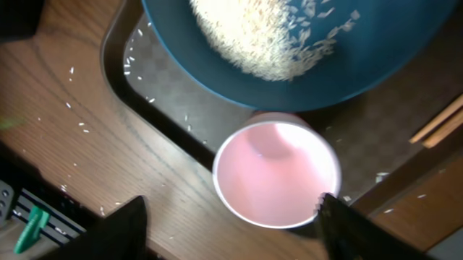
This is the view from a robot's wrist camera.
Which word, right or left, makes 'the pink cup is not to the ___ of the gripper' true from the camera's view?
[1] left
[2] right

1

Would packing the pink cup away shrink the tally of items left of the gripper in the camera's view?
[1] no
[2] yes

1

